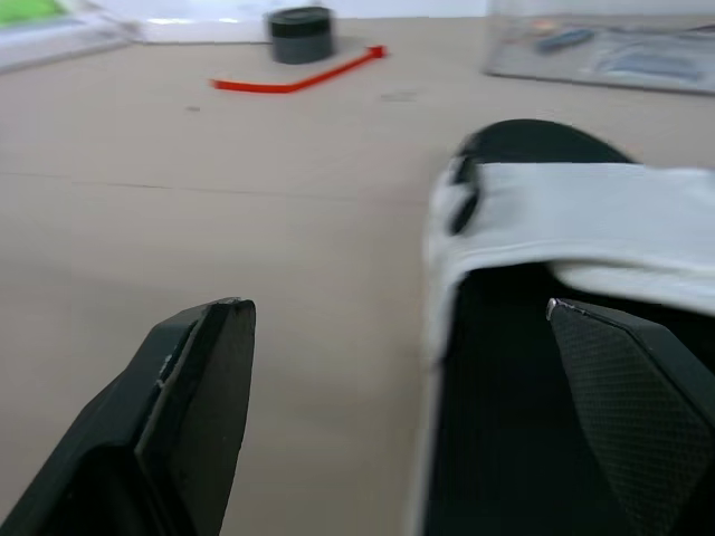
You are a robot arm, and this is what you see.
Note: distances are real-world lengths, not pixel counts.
What's the length of the vector from point (448, 434) to point (364, 76)? 35.8 centimetres
What's the length of the vector from point (661, 289) to point (169, 411)? 14.1 centimetres
What's the length of the vector from point (509, 169) to point (679, 504)? 15.2 centimetres
i need the depth for point (509, 169) 19.0 centimetres
Distance of point (169, 411) from camera < 3 centimetres? (yes/no) No
Please compare point (661, 289) and point (679, 504) and say which is nearer to the camera. Point (679, 504)
How far is point (448, 434) from where the picture was taken? 11.4 centimetres
